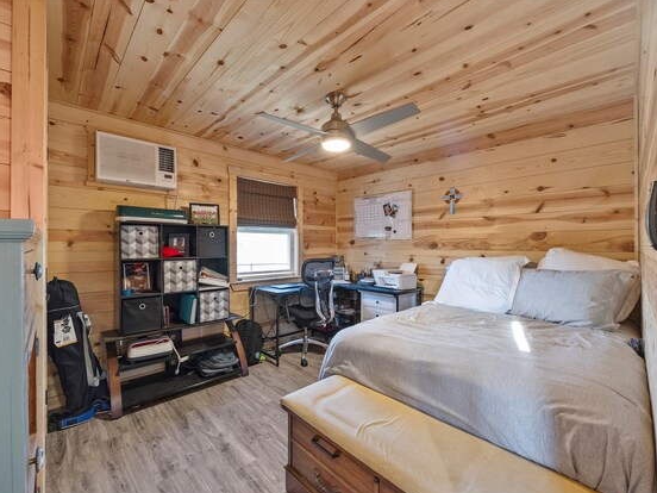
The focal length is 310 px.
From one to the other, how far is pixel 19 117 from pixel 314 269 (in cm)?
260

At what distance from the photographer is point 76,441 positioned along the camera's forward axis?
6.40 feet

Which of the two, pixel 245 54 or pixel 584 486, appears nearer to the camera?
pixel 584 486

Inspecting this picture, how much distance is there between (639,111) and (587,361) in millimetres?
1526

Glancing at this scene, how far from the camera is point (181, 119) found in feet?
8.99

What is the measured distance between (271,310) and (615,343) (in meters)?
3.07

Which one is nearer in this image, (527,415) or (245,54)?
(527,415)

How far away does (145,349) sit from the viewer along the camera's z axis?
97.8 inches

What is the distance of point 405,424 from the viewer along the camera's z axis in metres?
1.38

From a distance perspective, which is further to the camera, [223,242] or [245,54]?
[223,242]

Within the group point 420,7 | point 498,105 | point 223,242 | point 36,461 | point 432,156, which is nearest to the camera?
point 36,461

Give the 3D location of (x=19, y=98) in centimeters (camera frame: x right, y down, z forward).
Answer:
(-109, -52, 106)

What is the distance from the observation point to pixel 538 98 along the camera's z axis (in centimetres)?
242

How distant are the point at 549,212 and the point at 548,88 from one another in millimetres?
1069

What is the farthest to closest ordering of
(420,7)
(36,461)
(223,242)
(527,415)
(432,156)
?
1. (432,156)
2. (223,242)
3. (420,7)
4. (527,415)
5. (36,461)

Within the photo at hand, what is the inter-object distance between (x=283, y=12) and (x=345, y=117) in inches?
48.5

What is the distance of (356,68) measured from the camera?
199 centimetres

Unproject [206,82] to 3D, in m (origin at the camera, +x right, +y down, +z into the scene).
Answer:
(-0.85, -1.14, 2.15)

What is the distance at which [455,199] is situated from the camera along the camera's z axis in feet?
11.2

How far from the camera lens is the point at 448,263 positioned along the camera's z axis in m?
3.46

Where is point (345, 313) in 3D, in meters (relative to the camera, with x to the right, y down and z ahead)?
(0.20, 0.82, 3.80)

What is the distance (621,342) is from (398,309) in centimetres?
178

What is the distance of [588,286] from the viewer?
2.06 m
